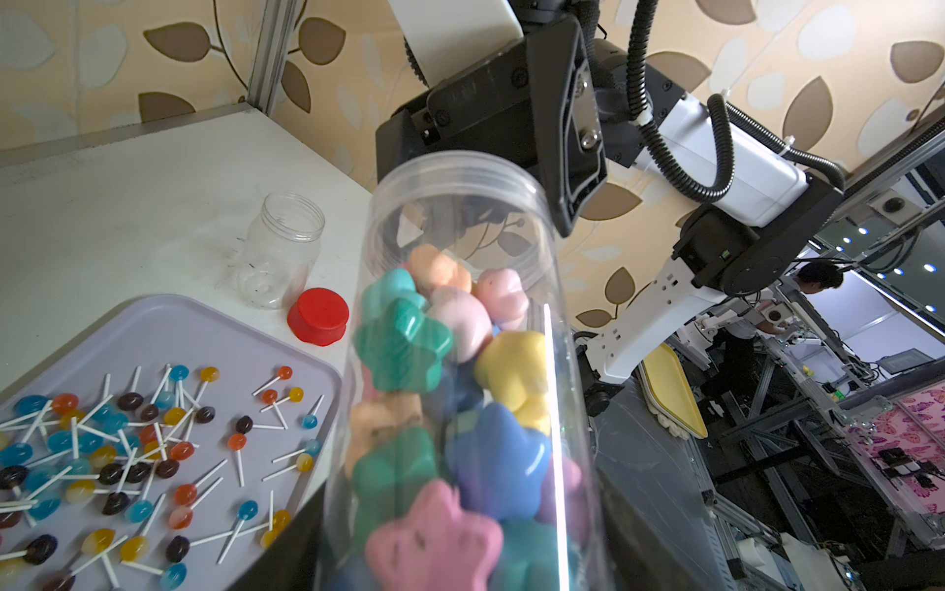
How far is it from the fingertips to the lilac tray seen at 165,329?
(1) 39.5 cm
(2) 86.5 cm
Answer: (1) 39.5 cm
need to line the fingers up with the red lid, which way, left or right?
(1) left
(2) right
Answer: (1) left
What's the fingertip-to-target distance if the target is the jar seen at 283,245?
(1) 63.1 cm
(2) 34.5 cm
Answer: (2) 34.5 cm
Along the gripper's forward direction, how far do the fingertips have left to the red lid?
(1) 14.3 cm
(2) 30.9 cm
Answer: (2) 30.9 cm
